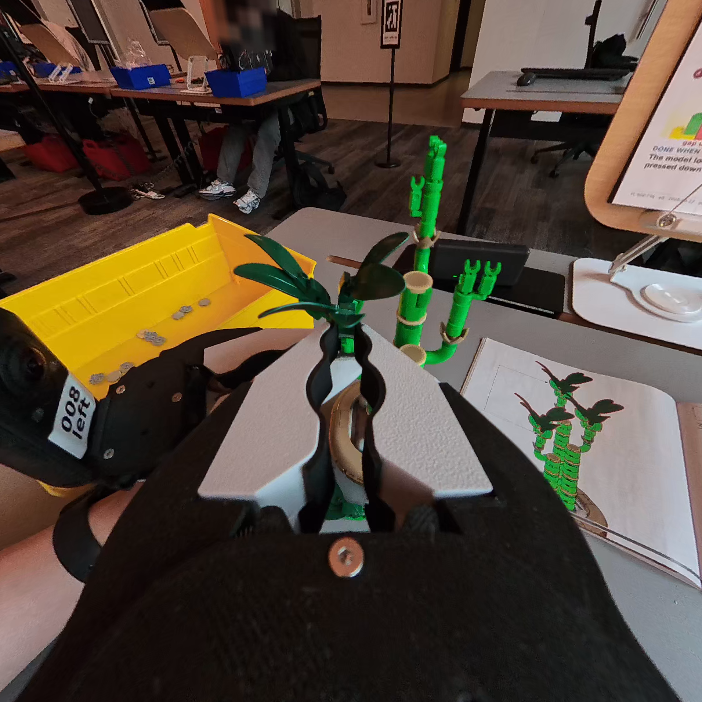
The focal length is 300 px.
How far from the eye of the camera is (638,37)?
8.759 feet

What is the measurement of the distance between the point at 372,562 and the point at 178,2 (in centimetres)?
245.8

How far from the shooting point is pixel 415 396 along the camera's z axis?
90 mm

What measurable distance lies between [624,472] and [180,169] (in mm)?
3422

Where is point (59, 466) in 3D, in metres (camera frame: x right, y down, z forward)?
(-0.143, 0.056, 0.145)

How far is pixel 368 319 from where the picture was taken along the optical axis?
1.360 ft

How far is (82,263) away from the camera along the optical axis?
189.3cm

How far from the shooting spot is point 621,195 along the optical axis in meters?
0.29

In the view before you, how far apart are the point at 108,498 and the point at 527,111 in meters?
1.71

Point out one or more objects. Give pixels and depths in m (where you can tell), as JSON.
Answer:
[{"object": "black box", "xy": [483, 258]}, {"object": "open instruction booklet", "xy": [571, 437], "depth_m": 0.287}, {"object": "yellow bin", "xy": [151, 273], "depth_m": 0.390}]

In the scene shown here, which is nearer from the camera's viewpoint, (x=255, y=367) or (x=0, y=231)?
(x=255, y=367)

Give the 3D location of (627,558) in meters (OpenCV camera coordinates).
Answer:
(0.210, 0.158, 0.226)

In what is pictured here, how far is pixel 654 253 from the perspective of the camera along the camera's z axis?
159.2cm

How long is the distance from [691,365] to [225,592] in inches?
19.86

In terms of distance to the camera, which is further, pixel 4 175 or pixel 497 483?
pixel 4 175

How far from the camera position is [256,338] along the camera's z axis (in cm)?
18.9

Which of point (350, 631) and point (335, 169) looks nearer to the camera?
point (350, 631)

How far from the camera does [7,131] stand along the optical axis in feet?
3.07
